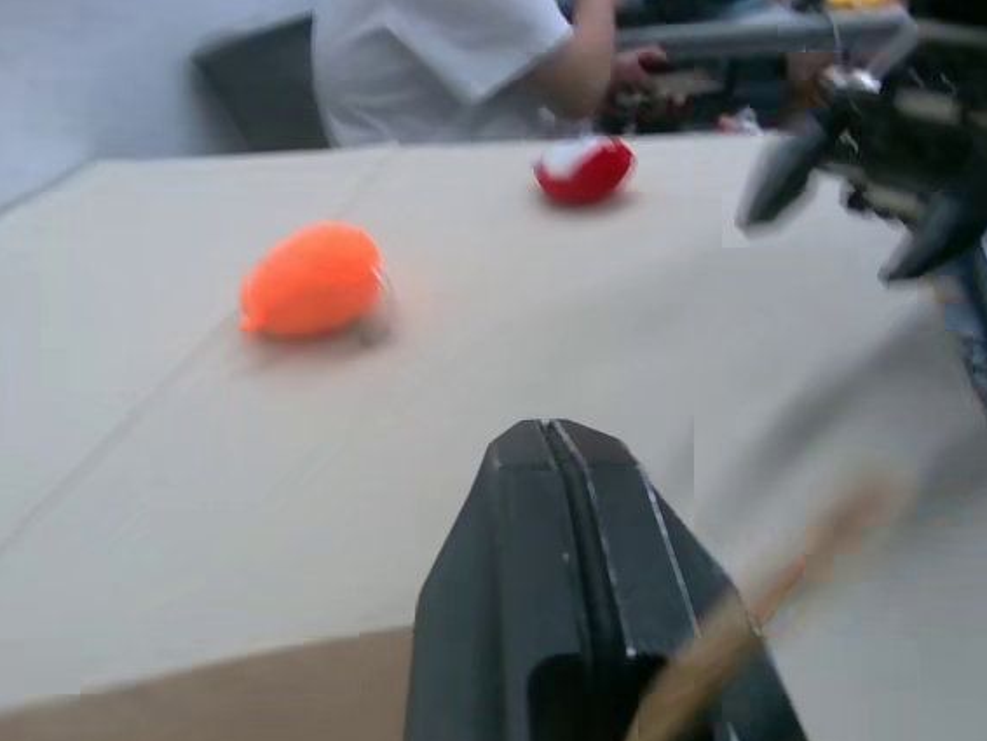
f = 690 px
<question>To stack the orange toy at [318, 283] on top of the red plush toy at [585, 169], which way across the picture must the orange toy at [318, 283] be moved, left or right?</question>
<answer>Right.</answer>
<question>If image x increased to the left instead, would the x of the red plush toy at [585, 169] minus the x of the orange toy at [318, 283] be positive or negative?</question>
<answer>Negative.</answer>
